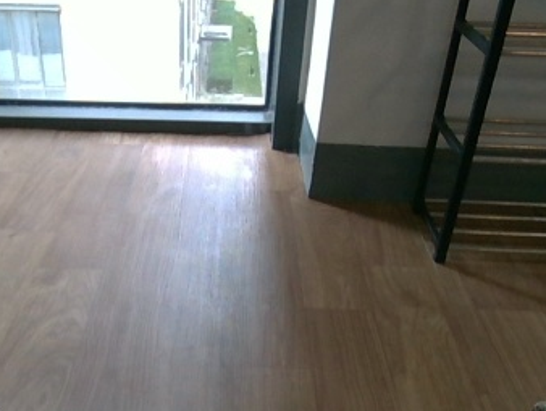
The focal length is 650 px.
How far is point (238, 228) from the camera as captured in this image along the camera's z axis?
1.205m

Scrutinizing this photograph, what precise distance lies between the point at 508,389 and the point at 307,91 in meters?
0.806

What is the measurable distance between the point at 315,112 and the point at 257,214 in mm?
241

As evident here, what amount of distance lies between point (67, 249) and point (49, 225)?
11.3 centimetres

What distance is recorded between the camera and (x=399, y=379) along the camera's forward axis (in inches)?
32.97

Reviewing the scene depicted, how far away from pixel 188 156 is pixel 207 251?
48.8 cm

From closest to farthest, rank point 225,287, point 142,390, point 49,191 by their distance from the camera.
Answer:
1. point 142,390
2. point 225,287
3. point 49,191

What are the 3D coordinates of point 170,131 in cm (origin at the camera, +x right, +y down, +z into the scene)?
(-27.2, -19.2, 171.7)

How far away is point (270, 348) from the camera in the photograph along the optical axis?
34.34 inches

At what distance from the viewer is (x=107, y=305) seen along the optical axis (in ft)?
3.105

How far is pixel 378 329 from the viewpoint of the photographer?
933 millimetres

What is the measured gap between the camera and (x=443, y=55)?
1236mm

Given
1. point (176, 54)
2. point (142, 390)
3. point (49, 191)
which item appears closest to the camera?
point (142, 390)

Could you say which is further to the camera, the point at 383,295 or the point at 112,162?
the point at 112,162

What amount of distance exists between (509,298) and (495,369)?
189mm

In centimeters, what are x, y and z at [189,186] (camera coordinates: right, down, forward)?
(-17.9, -3.9, 138.5)

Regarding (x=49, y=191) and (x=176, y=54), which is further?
(x=176, y=54)

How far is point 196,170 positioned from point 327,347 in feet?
2.258

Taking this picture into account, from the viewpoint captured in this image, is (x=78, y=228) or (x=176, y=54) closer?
(x=78, y=228)

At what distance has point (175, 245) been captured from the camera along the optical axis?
1.137 meters

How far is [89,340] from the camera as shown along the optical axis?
864 mm

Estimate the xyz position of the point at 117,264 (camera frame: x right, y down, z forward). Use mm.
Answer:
(-261, 98, 1059)

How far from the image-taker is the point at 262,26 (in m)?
1.734
